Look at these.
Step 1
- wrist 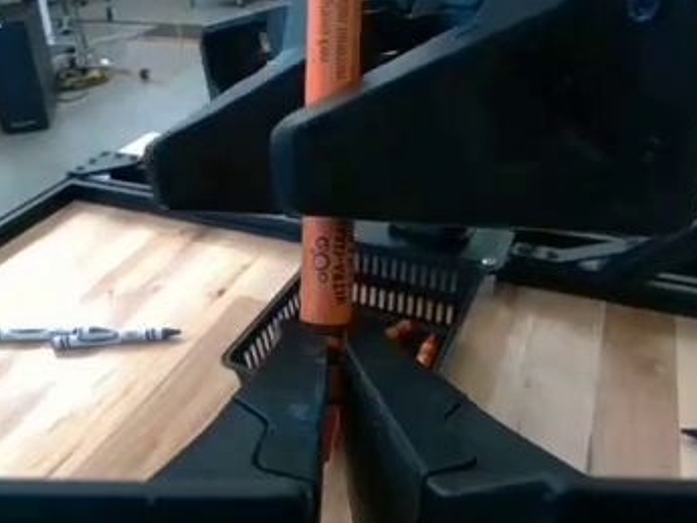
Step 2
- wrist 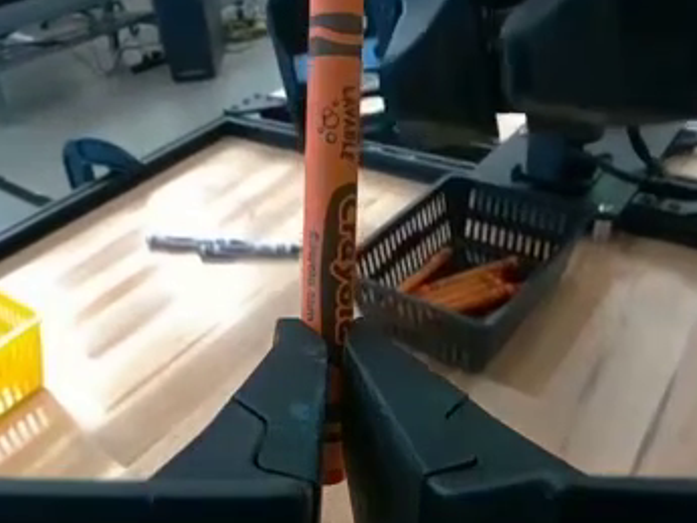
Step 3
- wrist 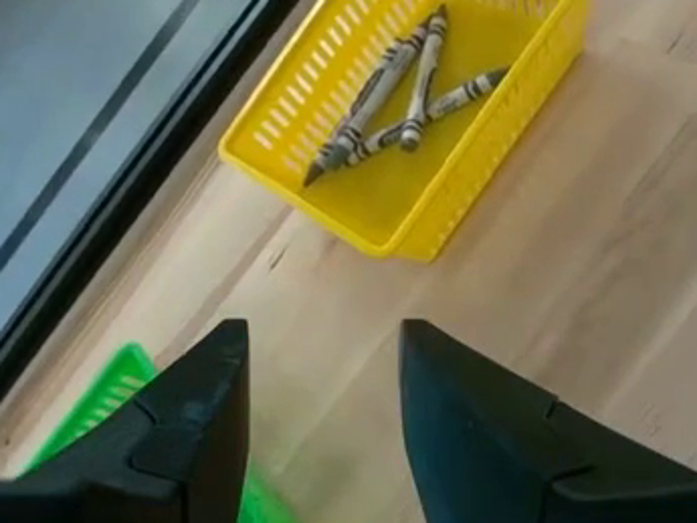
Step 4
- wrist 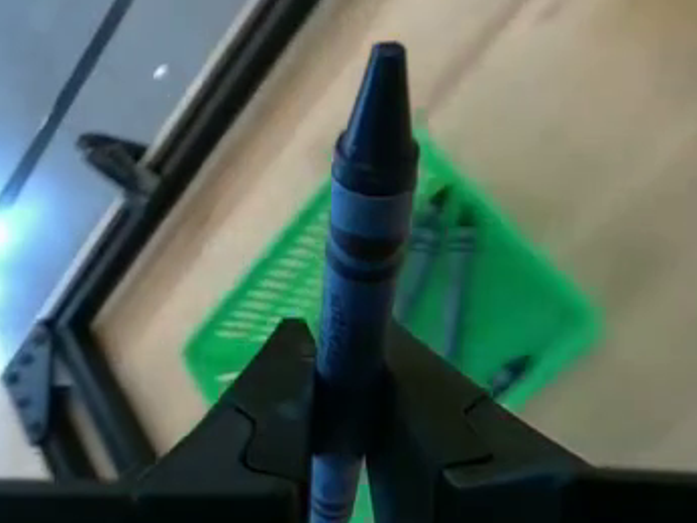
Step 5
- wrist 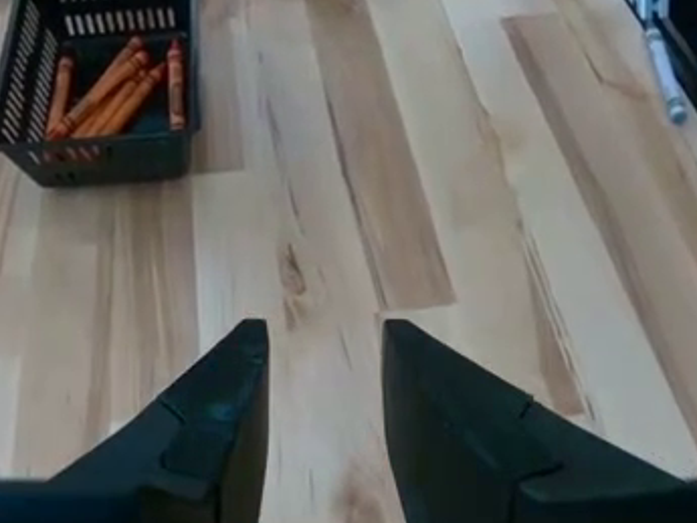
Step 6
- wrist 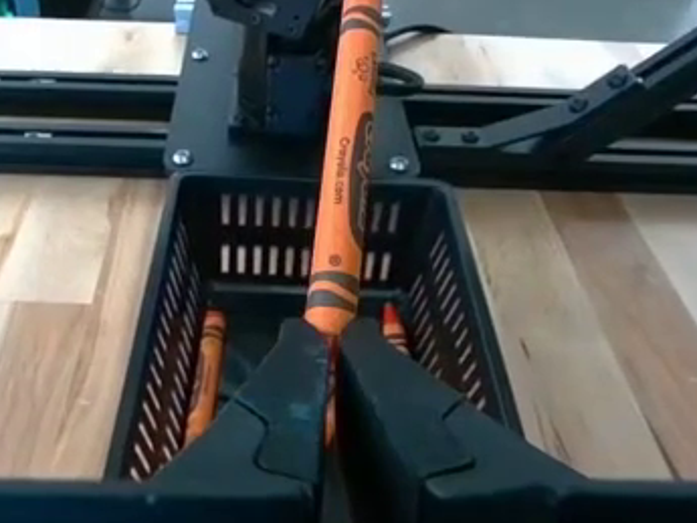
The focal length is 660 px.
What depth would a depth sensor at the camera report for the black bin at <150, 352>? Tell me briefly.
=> Maybe 0.197 m.
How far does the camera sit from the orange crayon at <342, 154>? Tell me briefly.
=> Depth: 0.116 m.
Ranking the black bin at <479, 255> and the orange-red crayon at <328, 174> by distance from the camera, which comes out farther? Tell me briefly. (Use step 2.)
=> The black bin, I'd say.
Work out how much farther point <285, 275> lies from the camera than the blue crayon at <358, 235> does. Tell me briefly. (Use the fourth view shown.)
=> 0.229 m more distance.
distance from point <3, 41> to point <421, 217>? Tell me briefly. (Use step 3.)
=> ~2.564 m
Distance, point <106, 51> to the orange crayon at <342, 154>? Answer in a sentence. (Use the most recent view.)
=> They're about 0.367 m apart.
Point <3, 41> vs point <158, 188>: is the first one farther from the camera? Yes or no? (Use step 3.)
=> Yes.
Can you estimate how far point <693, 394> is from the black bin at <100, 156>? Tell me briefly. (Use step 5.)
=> Just about 0.319 m.
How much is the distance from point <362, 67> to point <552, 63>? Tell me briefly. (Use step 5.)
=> Roughly 0.126 m in a straight line.
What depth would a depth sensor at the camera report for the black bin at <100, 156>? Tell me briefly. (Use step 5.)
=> Depth: 0.338 m.
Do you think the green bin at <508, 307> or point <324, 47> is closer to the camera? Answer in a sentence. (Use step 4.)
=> It's the green bin at <508, 307>.
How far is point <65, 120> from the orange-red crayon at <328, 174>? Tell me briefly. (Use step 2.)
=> approx 3.559 m
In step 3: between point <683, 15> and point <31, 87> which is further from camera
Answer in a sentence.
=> Point <31, 87> is more distant.
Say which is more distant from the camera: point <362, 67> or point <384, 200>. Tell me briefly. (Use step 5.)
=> Probably point <362, 67>.
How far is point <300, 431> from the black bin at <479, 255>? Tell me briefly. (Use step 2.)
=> Estimated: 0.462 m.
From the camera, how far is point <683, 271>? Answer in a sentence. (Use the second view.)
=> I'd say 0.492 m.
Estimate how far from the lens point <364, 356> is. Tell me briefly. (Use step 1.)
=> About 0.090 m from the camera.
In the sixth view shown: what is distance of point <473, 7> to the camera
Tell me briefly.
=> Depth: 2.635 m.
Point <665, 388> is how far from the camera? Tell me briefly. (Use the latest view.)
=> Roughly 0.279 m from the viewpoint.
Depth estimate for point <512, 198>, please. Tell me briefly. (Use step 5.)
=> 0.385 m.
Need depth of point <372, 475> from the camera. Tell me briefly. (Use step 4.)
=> About 0.081 m from the camera.
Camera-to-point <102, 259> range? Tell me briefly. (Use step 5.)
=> About 0.343 m from the camera.
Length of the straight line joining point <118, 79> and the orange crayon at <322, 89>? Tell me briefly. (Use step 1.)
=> About 4.337 m, straight-line.
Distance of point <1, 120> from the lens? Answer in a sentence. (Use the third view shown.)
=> The depth is 2.136 m.
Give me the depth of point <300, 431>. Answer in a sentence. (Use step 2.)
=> That's 0.068 m.
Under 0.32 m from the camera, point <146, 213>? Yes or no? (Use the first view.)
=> No.
